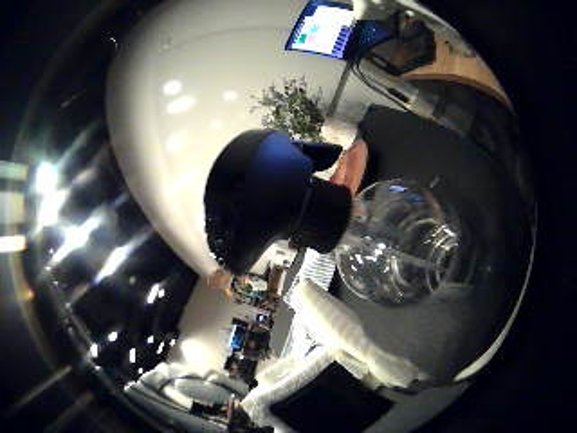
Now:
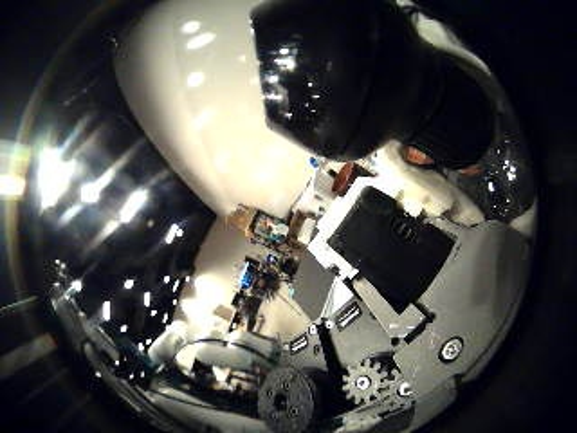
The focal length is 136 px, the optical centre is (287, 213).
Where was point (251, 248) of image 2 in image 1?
[237, 308]
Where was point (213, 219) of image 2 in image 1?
[195, 279]
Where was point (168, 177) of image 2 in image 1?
[149, 233]
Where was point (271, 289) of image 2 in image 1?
[264, 349]
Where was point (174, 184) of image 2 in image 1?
[154, 242]
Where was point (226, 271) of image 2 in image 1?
[211, 335]
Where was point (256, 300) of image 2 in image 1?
[251, 362]
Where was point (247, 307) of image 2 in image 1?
[242, 370]
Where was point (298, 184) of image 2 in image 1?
hidden
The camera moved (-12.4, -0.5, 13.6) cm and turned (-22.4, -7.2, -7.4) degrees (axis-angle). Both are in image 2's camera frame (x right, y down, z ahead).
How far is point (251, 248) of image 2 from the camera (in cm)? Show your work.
In image 1: (237, 308)
Lens distortion: too large to triangulate
Estimated depth ≈ 570.6 cm
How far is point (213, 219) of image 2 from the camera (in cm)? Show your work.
In image 1: (195, 279)
Lens distortion: too large to triangulate
Estimated depth ≈ 590.0 cm
